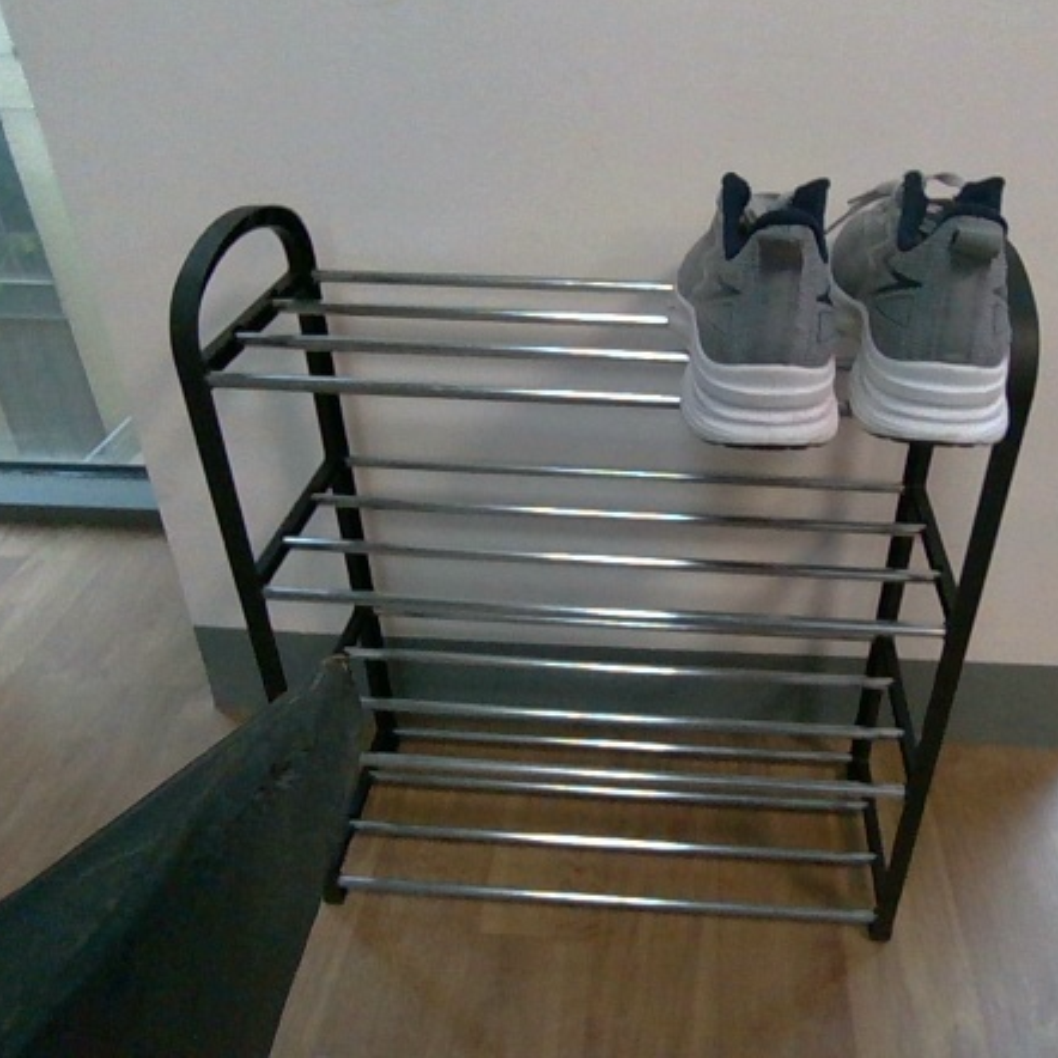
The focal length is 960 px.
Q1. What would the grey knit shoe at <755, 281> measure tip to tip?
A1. Roughly 14.0 centimeters.

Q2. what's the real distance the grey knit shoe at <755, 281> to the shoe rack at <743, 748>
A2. Roughly 58.3 centimeters.

